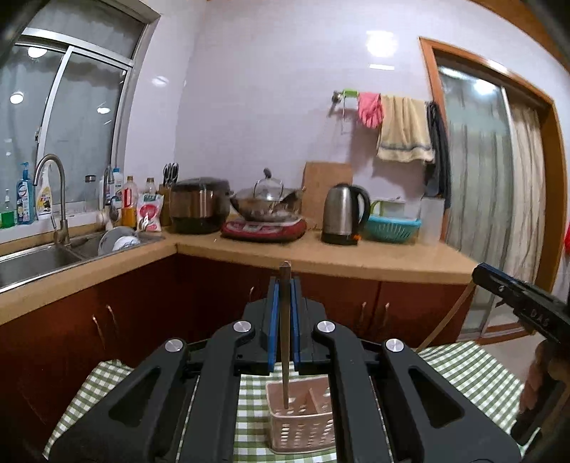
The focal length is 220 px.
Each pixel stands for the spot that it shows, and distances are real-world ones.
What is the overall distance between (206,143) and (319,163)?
754 millimetres

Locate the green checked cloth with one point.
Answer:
[106,384]

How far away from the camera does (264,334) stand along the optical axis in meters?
0.08

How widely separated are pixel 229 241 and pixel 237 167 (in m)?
0.61

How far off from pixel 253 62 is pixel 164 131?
2.482ft

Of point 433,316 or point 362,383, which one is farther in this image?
point 433,316

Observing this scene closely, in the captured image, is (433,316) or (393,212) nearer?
(433,316)

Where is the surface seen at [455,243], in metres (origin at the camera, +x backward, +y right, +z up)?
(-1.191, 1.192, -0.094)

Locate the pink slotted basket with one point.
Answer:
(303, 427)

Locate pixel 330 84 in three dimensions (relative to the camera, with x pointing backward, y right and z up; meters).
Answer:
(-1.032, 0.258, 0.831)

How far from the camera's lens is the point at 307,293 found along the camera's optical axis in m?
0.65

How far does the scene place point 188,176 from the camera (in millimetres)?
1360

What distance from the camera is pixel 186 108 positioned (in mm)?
1305

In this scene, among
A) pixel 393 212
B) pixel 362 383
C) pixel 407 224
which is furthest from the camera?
pixel 393 212

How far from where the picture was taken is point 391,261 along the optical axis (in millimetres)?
616

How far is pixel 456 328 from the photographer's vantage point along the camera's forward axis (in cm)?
53.1

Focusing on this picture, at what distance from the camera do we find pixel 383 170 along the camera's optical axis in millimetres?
1041

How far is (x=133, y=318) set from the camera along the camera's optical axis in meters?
0.54

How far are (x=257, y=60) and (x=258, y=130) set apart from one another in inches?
20.87
